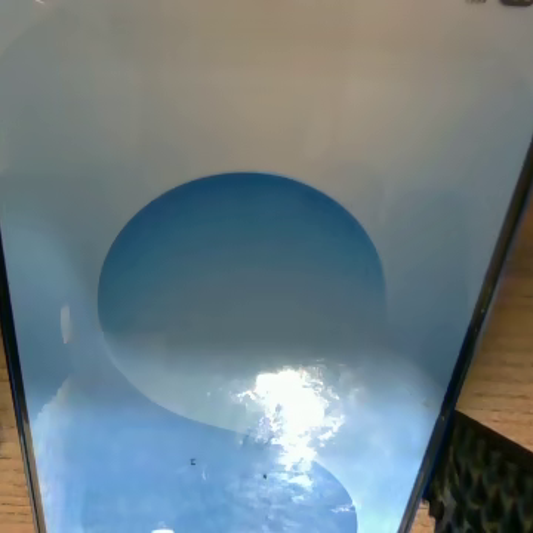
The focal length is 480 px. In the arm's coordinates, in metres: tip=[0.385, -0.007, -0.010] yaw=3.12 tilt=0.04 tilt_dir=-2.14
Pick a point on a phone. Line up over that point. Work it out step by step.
Phone: pixel (243, 222)
Spot straight below the gripper: (197, 437)
Gap right in the picture ≈ 0.007 m
Gap up in the picture ≈ 0.048 m
Picture right, in the arm's axes = (cos(yaw), sin(yaw)) = (cos(3.12), sin(3.12)) = (-1.000, 0.022)
Picture up, in the arm's axes = (-sin(yaw), cos(yaw)) = (-0.022, -1.000)
Move = gap right * picture right + gap up * picture up = 0.007 * (-1.000, 0.022) + 0.048 * (-0.022, -1.000) = (-0.008, -0.048) m
New position = tip + move = (0.385, -0.007) + (-0.008, -0.048) = (0.377, -0.055) m
Length of the move = sqrt((-0.008)^2 + (-0.048)^2) = 0.049 m
Lined up already (within 0.02 m)? 0.049 >= 0.02, so no
